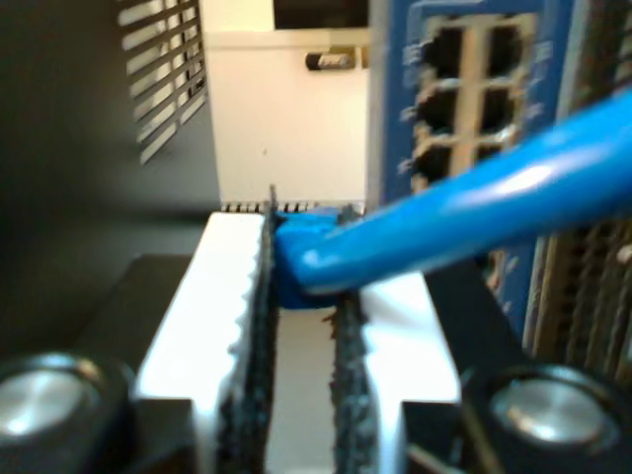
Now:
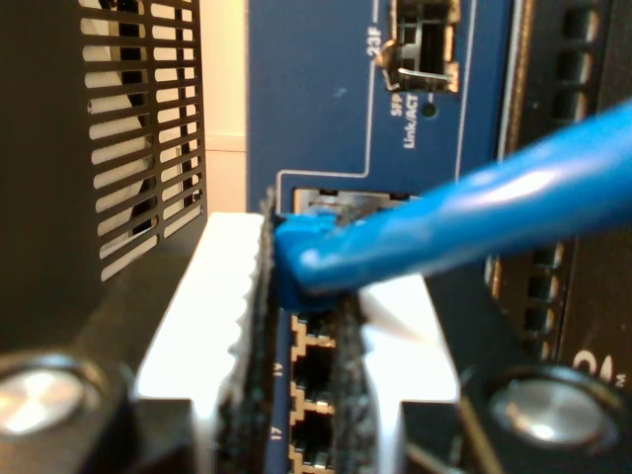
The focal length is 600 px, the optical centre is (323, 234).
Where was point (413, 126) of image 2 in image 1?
out of view
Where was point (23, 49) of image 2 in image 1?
out of view
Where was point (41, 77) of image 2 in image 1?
out of view
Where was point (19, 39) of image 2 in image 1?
out of view
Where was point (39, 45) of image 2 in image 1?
out of view
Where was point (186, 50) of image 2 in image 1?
out of view
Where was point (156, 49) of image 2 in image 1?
out of view
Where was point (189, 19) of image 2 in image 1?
out of view
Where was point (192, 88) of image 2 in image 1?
out of view
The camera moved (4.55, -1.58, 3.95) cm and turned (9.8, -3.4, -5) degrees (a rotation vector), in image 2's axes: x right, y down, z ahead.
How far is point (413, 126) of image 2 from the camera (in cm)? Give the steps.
Match in image 1: out of view, so can't triangulate
Depth: about 11.5 cm
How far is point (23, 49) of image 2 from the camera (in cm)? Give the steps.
Match in image 1: out of view, so can't triangulate
Depth: about 31.1 cm
